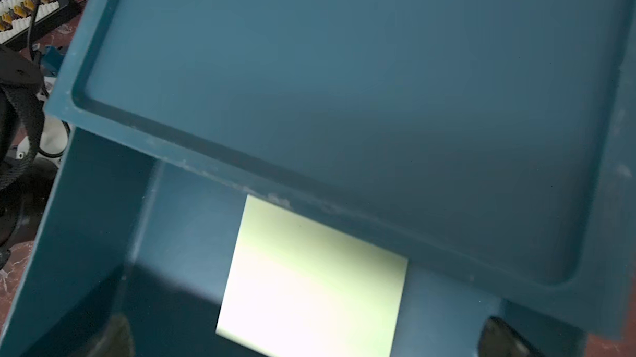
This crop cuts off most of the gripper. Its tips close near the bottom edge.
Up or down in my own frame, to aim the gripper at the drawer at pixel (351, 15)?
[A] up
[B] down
[A]
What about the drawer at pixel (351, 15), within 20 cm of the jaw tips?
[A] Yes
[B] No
[A]
